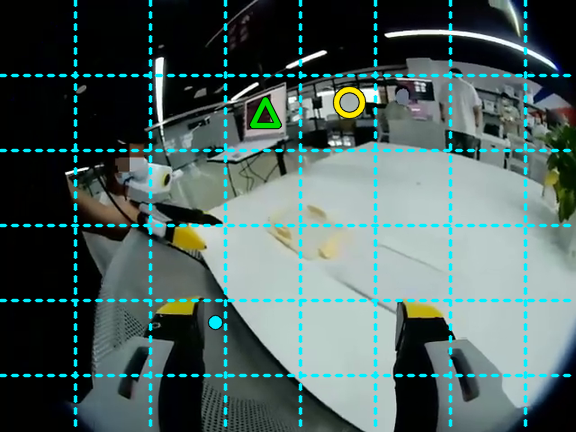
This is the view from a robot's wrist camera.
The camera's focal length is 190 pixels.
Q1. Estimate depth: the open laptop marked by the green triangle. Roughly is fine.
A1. 0.78 m

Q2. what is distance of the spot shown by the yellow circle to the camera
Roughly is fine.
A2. 4.38 m

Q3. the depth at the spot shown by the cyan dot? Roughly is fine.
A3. 0.25 m

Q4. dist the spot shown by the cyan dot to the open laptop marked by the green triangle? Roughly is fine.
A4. 0.84 m

